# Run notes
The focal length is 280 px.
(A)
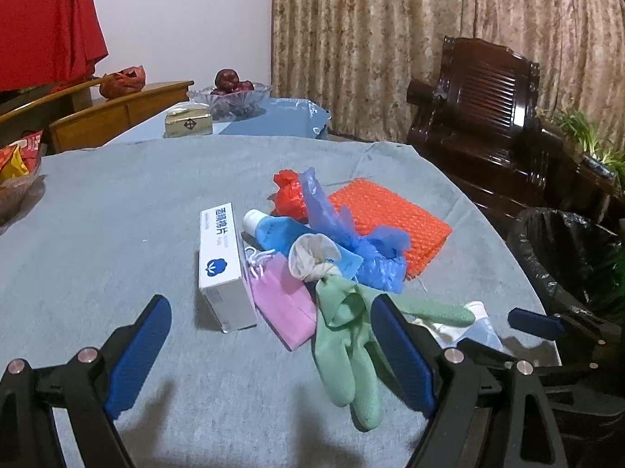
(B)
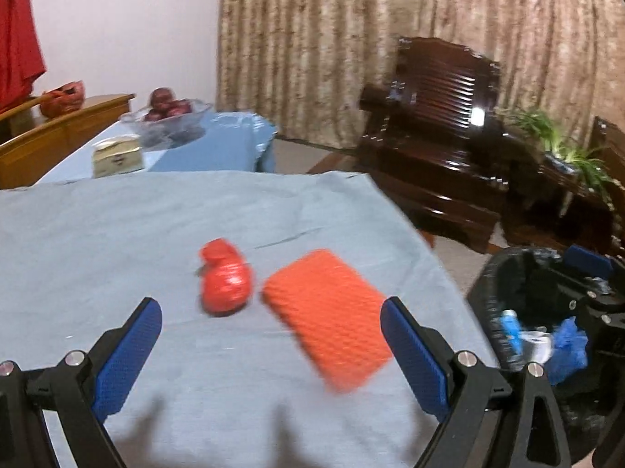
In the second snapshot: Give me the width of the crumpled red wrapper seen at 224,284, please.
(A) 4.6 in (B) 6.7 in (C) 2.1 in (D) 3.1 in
(C) 2.1 in
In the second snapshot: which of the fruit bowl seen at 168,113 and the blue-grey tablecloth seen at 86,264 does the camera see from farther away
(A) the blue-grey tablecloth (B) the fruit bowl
(B) the fruit bowl
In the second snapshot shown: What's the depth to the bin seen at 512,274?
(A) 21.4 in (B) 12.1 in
(B) 12.1 in
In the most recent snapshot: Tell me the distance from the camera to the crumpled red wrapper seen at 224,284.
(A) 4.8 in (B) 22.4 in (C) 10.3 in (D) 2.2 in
(C) 10.3 in
